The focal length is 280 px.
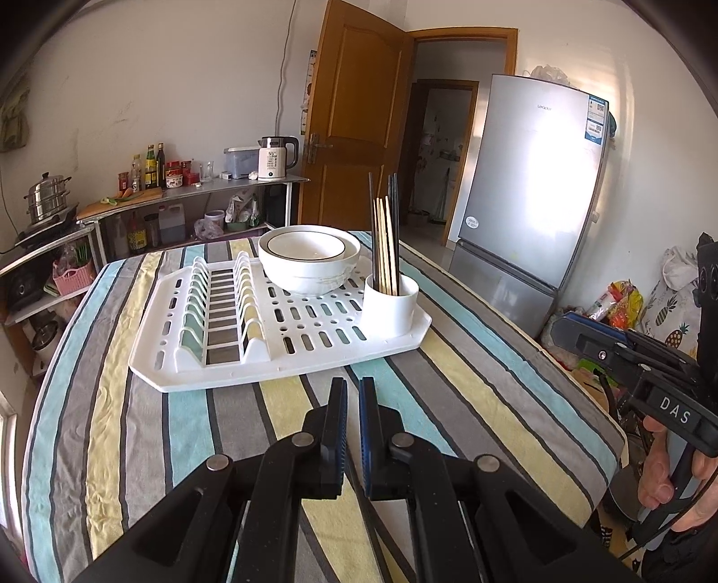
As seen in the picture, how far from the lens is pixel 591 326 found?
12.6cm

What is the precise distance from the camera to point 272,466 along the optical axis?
6.6cm

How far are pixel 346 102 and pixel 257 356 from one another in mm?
1659

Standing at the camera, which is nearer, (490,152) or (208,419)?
(208,419)

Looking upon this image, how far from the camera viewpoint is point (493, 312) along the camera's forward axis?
1.530ft

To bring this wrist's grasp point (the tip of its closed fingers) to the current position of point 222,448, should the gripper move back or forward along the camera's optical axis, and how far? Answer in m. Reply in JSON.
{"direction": "forward", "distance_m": 0.073}

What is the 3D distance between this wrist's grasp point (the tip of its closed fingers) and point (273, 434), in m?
0.143

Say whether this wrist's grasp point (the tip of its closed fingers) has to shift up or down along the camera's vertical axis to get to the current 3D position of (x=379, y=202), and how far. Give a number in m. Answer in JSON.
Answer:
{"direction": "up", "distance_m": 0.197}

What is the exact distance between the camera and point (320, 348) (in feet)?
1.054

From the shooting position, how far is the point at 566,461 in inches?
8.41

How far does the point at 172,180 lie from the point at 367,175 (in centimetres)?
125.0

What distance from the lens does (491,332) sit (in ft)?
1.346

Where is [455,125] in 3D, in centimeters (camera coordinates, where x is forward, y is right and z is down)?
(285.1, 132.2, -249.2)

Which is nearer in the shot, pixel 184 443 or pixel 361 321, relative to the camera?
pixel 184 443

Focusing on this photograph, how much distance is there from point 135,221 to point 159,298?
1222 mm

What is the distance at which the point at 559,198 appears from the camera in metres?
0.705

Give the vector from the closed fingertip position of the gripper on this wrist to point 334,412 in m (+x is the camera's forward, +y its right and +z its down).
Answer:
(-0.037, -0.007, 0.000)

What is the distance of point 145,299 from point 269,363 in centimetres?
27.6

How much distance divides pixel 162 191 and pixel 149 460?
137.6 cm

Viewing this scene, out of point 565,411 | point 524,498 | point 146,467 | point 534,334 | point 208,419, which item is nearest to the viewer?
point 524,498

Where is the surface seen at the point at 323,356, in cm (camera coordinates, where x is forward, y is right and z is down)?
(30.8, -3.6, 4.8)

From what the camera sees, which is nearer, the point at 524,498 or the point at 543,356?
the point at 524,498

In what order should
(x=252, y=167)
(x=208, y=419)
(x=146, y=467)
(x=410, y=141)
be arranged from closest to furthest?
(x=146, y=467) < (x=208, y=419) < (x=252, y=167) < (x=410, y=141)

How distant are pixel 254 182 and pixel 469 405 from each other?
1.351m

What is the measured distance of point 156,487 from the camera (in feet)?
0.499

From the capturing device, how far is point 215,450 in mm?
200

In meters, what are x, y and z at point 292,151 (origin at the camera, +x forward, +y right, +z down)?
(1.241, -0.332, -0.855)
